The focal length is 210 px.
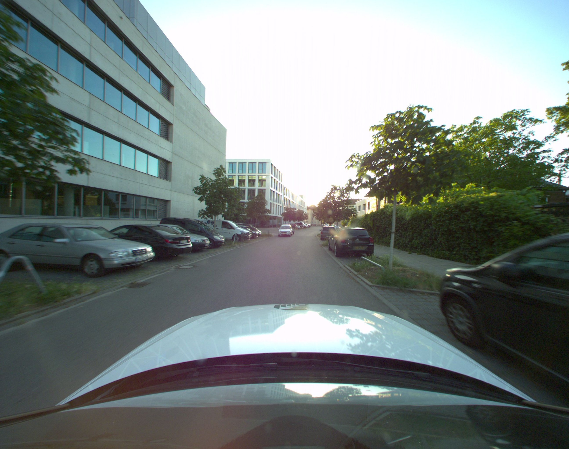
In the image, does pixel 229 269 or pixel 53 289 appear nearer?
pixel 53 289

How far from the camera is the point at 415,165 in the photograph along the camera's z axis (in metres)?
5.09

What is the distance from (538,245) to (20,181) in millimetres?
8847

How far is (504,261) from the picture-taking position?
2212 millimetres

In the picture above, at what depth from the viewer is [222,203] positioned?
18033 mm

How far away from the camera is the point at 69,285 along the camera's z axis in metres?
4.28

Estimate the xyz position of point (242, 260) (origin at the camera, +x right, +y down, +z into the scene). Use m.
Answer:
(-2.06, 1.63, 9.47)

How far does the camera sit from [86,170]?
573cm

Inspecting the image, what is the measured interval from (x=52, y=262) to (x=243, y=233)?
1269 cm

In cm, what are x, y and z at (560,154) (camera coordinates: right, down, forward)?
(1749, -440, 1367)

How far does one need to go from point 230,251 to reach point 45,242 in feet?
24.6

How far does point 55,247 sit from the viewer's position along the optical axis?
5.99 m

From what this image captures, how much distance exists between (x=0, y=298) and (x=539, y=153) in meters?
21.6

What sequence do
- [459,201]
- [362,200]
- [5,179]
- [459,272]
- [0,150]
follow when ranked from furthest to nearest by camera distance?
[362,200]
[459,201]
[0,150]
[5,179]
[459,272]

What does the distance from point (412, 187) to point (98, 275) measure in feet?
29.2

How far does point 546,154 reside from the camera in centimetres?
1305

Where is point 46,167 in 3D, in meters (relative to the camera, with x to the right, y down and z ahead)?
(-5.83, -1.33, 5.13)

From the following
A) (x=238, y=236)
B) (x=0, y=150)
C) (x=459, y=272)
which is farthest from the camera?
(x=238, y=236)

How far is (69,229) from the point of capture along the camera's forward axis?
628cm

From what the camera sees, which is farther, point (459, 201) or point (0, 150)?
point (459, 201)

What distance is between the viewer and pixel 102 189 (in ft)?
42.2

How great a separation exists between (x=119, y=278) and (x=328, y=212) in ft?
40.2

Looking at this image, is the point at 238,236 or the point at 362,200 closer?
the point at 238,236
